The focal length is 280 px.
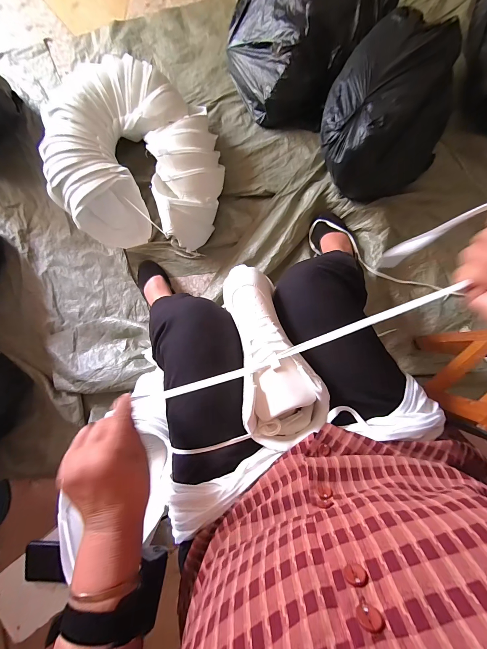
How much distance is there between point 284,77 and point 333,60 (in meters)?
0.128

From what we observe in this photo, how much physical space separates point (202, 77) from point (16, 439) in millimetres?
1279

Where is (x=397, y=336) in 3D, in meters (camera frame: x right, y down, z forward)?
(0.443, 0.033, 0.800)

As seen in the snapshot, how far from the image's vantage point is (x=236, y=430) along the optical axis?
13.60 inches

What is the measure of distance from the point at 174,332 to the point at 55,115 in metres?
0.782

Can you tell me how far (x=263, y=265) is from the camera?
2.612ft

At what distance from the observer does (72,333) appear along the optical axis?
84.7 centimetres

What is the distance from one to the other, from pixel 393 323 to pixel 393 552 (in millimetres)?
726

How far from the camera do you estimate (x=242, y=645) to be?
0.159 meters

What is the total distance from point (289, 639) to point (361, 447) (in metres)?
0.198

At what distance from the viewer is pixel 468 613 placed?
0.459 ft

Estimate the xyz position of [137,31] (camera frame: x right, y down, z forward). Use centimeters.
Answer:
(-35.0, -96.5, 91.7)

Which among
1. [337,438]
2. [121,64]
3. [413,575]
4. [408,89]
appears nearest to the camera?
[413,575]

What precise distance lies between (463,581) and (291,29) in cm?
103.9

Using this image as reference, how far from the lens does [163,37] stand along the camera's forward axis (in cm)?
92.3

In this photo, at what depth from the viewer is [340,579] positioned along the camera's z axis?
169mm

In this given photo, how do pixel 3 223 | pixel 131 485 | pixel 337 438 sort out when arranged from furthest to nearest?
pixel 3 223, pixel 337 438, pixel 131 485

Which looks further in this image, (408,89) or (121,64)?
(121,64)

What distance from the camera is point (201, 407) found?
344 millimetres

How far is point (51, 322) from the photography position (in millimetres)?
859

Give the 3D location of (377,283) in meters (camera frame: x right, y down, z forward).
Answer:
(0.369, -0.112, 0.769)

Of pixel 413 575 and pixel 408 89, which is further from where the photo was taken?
pixel 408 89

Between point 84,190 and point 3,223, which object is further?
point 3,223
